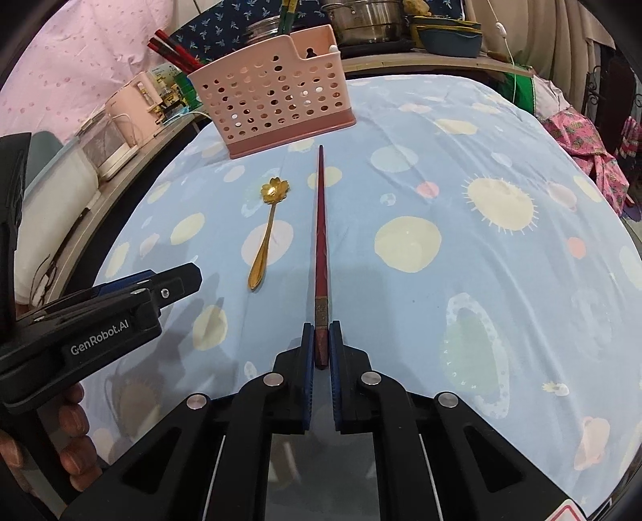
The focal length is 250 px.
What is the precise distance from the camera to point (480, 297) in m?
0.12

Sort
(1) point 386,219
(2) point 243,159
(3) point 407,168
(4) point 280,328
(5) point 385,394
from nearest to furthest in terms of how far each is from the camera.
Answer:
(5) point 385,394, (4) point 280,328, (1) point 386,219, (3) point 407,168, (2) point 243,159

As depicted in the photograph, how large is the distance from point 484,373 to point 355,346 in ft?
0.24

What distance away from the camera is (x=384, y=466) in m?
0.04

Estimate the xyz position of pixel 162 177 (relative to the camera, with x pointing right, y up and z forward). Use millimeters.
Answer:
(-303, 175, 377)

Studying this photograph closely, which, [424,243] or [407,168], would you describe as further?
[407,168]

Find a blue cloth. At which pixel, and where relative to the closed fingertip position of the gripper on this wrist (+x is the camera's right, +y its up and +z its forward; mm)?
[461,280], offset (83, 30, 5)

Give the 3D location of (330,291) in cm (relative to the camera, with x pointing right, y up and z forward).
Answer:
(0.5, -1.4, 15.4)

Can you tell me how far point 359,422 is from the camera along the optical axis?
6.2 centimetres

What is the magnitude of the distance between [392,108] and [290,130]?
0.15m

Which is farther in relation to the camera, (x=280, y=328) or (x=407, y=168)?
(x=407, y=168)

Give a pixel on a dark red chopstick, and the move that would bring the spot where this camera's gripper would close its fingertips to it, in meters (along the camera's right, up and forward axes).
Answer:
(319, 240), offset (-0.003, 0.057, 0.042)

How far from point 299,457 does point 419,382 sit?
7.2 cm

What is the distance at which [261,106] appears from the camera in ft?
0.84

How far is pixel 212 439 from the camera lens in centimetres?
5.5

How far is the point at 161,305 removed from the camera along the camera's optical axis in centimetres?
11.3

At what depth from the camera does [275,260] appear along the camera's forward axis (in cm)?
18.0

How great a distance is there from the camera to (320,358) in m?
0.12

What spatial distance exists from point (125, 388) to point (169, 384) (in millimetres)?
62
